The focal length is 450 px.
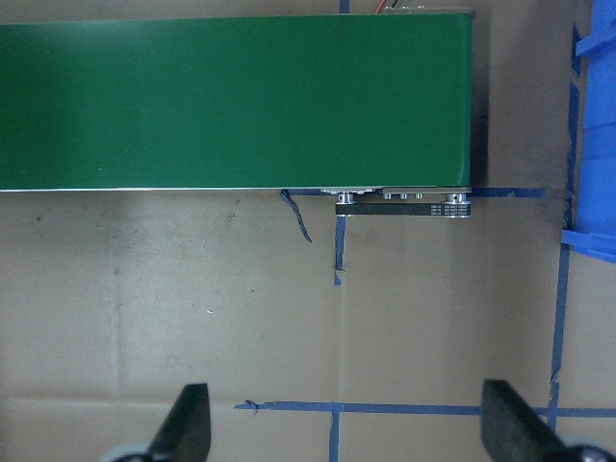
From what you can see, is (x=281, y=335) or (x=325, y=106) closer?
(x=325, y=106)

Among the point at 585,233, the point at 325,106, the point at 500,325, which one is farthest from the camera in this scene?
the point at 500,325

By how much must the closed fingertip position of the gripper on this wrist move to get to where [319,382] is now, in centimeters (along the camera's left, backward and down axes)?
(0.2, -33.9, 11.2)

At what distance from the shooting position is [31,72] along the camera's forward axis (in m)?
0.41

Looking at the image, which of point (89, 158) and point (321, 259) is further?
point (321, 259)

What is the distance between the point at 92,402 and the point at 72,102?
13.04 inches

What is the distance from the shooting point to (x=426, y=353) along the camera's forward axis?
1.617 ft

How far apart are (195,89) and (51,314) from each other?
0.31 meters

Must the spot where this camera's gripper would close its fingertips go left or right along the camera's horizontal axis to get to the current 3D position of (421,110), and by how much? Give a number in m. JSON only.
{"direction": "right", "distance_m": 0.087}

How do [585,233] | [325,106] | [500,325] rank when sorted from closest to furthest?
[325,106] → [585,233] → [500,325]

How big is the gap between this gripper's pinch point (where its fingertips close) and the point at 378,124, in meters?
0.29

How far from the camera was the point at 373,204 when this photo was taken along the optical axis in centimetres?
41.9

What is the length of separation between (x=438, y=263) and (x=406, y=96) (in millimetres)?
184

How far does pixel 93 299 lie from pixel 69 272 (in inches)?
1.57

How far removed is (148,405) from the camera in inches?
20.01

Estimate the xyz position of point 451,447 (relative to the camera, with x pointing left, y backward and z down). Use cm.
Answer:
(-15.9, -50.1, 24.2)

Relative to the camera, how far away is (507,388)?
0.452ft

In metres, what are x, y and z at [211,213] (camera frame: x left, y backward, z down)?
(0.107, -0.486, -0.019)

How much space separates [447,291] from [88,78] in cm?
41.5

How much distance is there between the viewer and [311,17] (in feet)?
1.29

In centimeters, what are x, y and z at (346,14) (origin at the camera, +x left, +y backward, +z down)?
(-3.2, -39.3, -19.0)

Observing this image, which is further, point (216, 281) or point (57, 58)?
point (216, 281)

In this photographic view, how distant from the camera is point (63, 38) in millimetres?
409

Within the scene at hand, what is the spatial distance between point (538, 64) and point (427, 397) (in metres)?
0.38

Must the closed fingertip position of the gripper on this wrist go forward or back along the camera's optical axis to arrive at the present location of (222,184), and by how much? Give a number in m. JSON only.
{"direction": "forward", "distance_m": 0.248}

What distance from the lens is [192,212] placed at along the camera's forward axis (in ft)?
1.60

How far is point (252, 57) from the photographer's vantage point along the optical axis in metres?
0.40
